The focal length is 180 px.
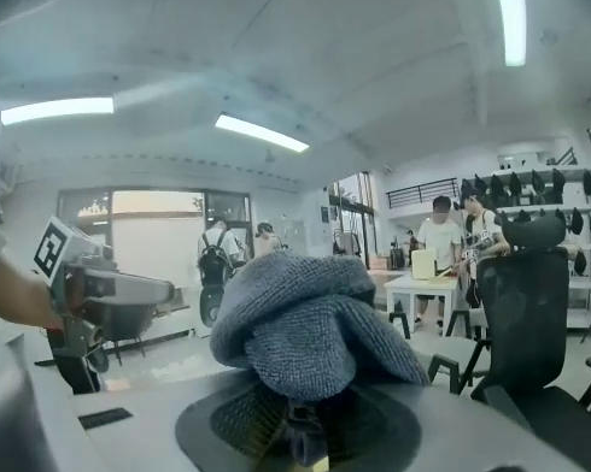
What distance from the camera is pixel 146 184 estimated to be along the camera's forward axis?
2.75 m

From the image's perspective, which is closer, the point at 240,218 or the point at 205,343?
the point at 205,343

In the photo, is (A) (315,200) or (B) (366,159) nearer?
(B) (366,159)

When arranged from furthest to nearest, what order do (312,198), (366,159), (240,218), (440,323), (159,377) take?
1. (312,198)
2. (240,218)
3. (366,159)
4. (440,323)
5. (159,377)

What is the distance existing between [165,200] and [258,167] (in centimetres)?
184.6

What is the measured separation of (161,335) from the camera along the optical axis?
7.696 feet

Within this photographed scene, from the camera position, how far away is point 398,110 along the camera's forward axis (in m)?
2.11

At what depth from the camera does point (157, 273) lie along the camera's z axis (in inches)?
108.52

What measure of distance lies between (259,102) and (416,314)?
129.78 inches

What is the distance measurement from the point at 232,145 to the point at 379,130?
2.28 metres

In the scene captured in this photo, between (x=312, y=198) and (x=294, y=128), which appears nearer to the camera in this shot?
(x=294, y=128)

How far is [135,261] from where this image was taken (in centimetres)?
256.3

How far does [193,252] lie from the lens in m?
3.19

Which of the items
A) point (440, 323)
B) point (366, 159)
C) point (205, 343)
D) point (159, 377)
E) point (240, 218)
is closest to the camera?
point (159, 377)

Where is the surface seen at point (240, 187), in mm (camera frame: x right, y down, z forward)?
(-1121, -1022, 3739)

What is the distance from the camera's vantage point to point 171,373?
1536 mm

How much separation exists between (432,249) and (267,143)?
2701 mm

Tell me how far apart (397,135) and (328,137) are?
118.3 cm

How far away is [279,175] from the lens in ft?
12.95

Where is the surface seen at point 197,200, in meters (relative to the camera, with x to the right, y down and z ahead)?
(-1.889, -0.734, 3.376)

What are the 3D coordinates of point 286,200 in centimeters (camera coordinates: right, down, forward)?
(-21.1, -82.9, 429.2)

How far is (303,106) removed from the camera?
2.10 m

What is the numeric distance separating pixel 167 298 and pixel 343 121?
2927mm
